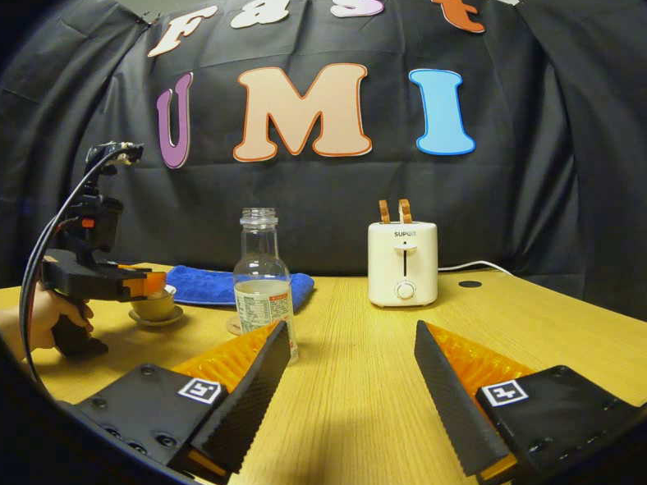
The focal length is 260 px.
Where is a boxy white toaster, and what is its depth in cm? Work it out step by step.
Location: (403, 240)
Endpoints: (368, 254), (437, 254)
Size in pixels = 437 − 368 = 69 px
Real size ≈ 12.3 cm
Distance from the camera = focal length × real size / size in pixels = 260 × 12.3 / 69 = 46.3 cm
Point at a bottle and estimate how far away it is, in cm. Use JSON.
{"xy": [261, 279], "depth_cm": 24.1}
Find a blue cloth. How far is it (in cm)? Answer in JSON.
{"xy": [203, 287], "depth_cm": 44.6}
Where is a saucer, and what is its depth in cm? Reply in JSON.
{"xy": [177, 310], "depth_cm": 32.5}
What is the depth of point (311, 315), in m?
0.428
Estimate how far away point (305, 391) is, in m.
0.200
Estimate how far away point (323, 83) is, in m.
0.638
